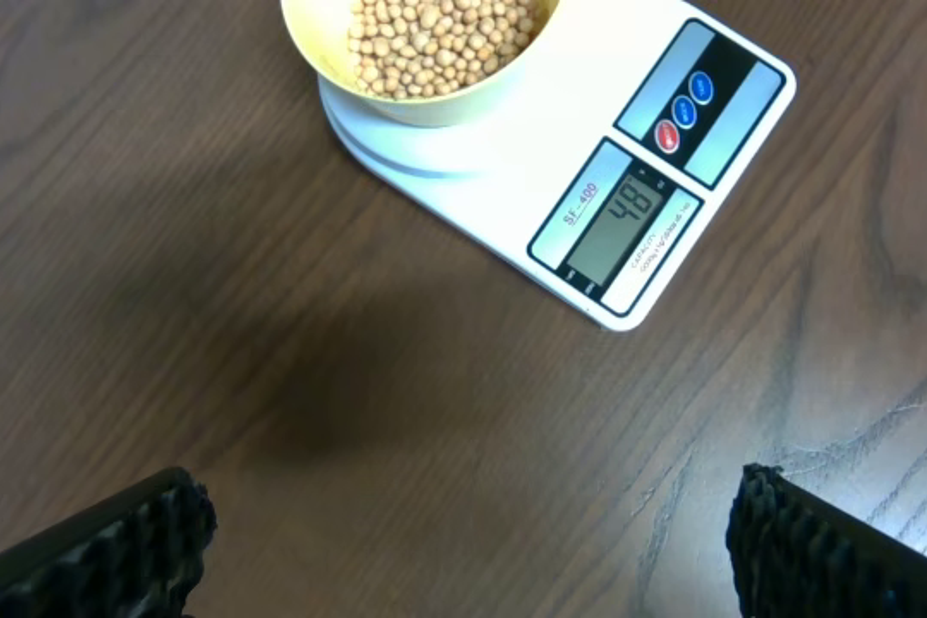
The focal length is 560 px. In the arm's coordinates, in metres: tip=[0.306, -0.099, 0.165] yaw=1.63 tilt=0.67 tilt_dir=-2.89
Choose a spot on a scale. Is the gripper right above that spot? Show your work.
Scale: pixel (582, 179)
Where the gripper would land: (527, 456)
Gap right in the image ≈ 0.029 m
Gap up in the image ≈ 0.127 m
Image right, in the arm's axes = (cos(yaw), sin(yaw)) = (cos(1.63), sin(1.63)) = (-0.059, 0.998)
Image up, in the arm's axes = (-sin(yaw), cos(yaw)) = (-0.998, -0.059)
Move = gap right × image right + gap up × image up = 0.029 × (-0.059, 0.998) + 0.127 × (-0.998, -0.059) = (-0.128, 0.021) m
Goal = tip + move = (0.306, -0.099) + (-0.128, 0.021) = (0.178, -0.078) m
Length of the move = √((-0.128)² + 0.021²) = 0.130 m
Lined up (within 0.02 m)? 0.130 ≥ 0.02, so no
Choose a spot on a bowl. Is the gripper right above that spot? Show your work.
Bowl: pixel (448, 105)
Where the gripper would land: (527, 456)
Gap right in the image ≈ -0.025 m
Gap up in the image ≈ 0.137 m
Image right, in the arm's axes = (cos(yaw), sin(yaw)) = (cos(1.63), sin(1.63)) = (-0.059, 0.998)
Image up, in the arm's axes = (-sin(yaw), cos(yaw)) = (-0.998, -0.059)
Move = gap right × image right + gap up × image up = -0.025 × (-0.059, 0.998) + 0.137 × (-0.998, -0.059) = (-0.135, -0.033) m
Goal = tip + move = (0.306, -0.099) + (-0.135, -0.033) = (0.171, -0.132) m
Length of the move = √((-0.135)² + (-0.033)²) = 0.139 m
Lined up (within 0.02 m)? 0.139 ≥ 0.02, so no
